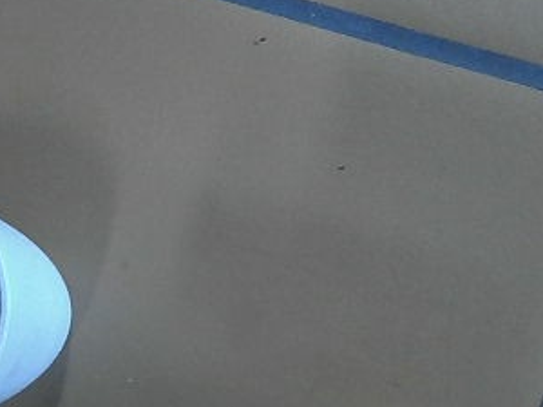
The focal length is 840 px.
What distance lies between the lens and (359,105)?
0.349m

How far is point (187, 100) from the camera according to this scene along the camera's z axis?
35.3 centimetres

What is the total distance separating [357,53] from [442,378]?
0.138 m

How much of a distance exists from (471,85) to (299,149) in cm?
7.5

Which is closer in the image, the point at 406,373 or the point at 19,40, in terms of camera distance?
the point at 406,373

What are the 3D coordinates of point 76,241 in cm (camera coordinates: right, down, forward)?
(-8.1, 1.6, 34.7)

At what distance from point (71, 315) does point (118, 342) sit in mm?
22

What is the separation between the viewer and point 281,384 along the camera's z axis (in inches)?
13.14

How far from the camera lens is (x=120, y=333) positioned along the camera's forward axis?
34.0cm

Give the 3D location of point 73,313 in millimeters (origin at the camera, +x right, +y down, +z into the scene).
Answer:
(-82, 46, 342)

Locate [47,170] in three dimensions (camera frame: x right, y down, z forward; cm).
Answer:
(-9.4, -1.4, 35.2)

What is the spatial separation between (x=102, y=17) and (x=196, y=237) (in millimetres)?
104

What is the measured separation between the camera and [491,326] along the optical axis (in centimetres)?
33.3

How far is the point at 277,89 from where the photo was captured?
35.2 cm

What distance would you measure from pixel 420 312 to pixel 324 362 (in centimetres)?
4.4

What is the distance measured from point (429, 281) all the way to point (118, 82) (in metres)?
0.154

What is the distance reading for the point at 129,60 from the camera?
1.171 ft

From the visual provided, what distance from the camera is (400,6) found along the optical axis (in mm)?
354

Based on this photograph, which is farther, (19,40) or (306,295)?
(19,40)

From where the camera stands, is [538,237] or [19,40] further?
[19,40]

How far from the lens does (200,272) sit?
34.2 centimetres
